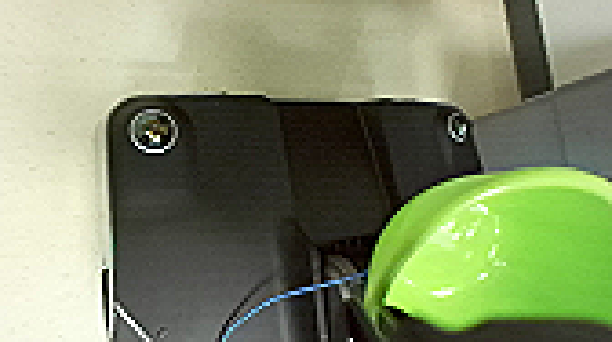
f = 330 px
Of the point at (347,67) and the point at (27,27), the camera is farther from the point at (347,67).
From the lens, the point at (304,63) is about 0.88 metres away.
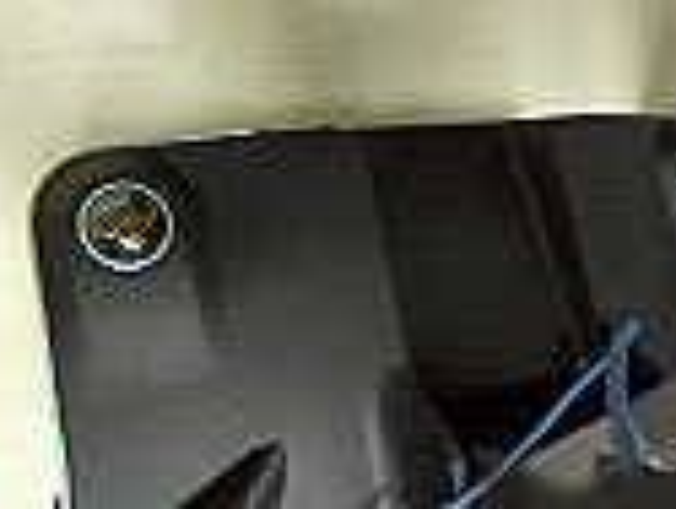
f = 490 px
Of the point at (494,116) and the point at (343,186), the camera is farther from the point at (494,116).
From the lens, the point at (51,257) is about 0.30 metres away.
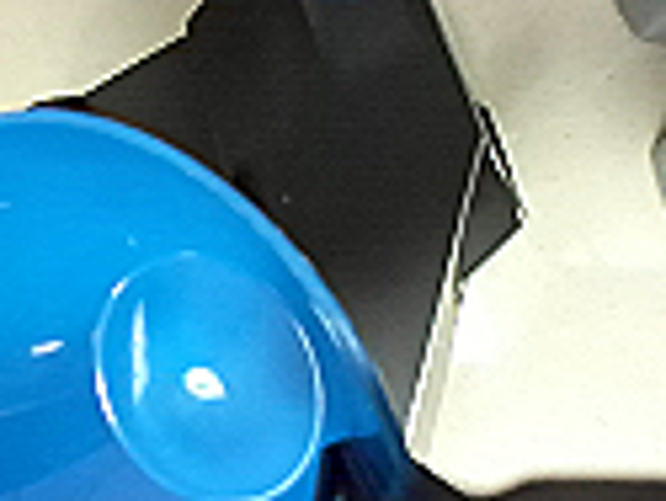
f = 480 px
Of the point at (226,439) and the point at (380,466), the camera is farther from the point at (226,439).
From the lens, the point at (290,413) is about 0.17 metres away.
